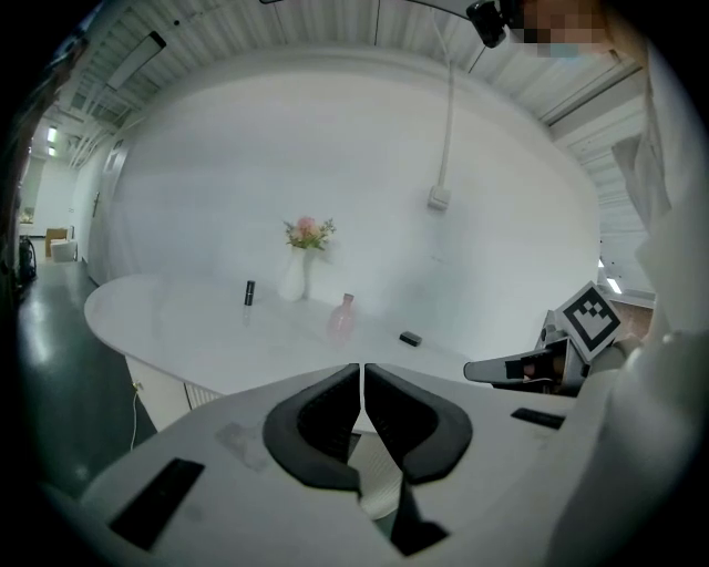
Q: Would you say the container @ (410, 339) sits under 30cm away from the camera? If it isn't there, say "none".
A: No.
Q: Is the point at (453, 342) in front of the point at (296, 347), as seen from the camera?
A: No.
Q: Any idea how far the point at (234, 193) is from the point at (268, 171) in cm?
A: 18.4
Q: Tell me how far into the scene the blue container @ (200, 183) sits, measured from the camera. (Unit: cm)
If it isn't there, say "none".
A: none
